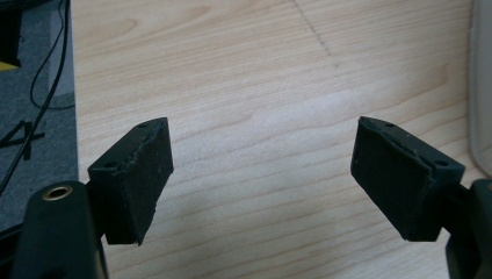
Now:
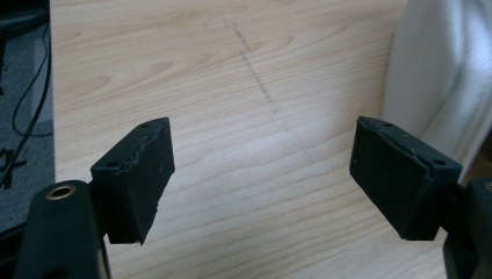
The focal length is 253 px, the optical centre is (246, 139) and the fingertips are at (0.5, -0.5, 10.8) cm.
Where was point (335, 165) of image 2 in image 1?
[416, 131]
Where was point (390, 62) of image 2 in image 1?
[475, 13]
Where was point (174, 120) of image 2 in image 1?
[216, 71]
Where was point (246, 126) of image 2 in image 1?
[303, 81]
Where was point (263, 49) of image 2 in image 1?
out of view
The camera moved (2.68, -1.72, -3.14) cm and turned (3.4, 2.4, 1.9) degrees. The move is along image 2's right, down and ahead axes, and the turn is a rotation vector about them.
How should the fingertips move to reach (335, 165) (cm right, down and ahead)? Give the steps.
Match in image 1: (416, 131)
Lens distortion: small
Without the rotation = (416, 131) rotated by (-3.4, -2.4, -1.9) degrees = (401, 141)
Shift in x = 401 - 335 = 66 px
Pixels from centre = 401 - 246 = 155 px
Depth = (focal length * move right - pixels from centre * move ahead) / shift = (253 * 2.68 - 155 * (-3.14)) / 66 = (678.04 - (-486.7)) / 66 = 1164.74 / 66 = 17.6 cm
Right of the camera = (x - centre x) * depth / focal length = (335 - 246) * 17.6 / 253 = 6.2 cm
Down from the camera = (y - centre y) * depth / focal length = (165 - 139) * 17.6 / 253 = 1.8 cm
Offset = (right, down, depth) - fingertips = (6.2, 1.8, 17.6) - (0.5, -0.5, 10.8) = (5.7, 2.3, 6.8) cm
Would closing now pinch that exact spot? no
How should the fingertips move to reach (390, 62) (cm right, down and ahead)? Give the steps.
Match in image 1: (475, 13)
Lens distortion: small
Without the rotation = (475, 13) rotated by (-3.4, -2.4, -1.9) degrees = (447, 28)
Shift in x = 447 - 390 = 57 px
Pixels from centre = 447 - 246 = 201 px
Depth = (focal length * move right - pixels from centre * move ahead) / shift = (253 * 2.68 - 201 * (-3.14)) / 57 = (678.04 - (-631.14)) / 57 = 1309.18 / 57 = 23.0 cm
Right of the camera: about 13.3 cm
Down from the camera: about -7.1 cm
Offset = (right, down, depth) - fingertips = (13.3, -7.1, 23.0) - (0.5, -0.5, 10.8) = (12.8, -6.6, 12.2) cm
Would closing now pinch that exact spot? no
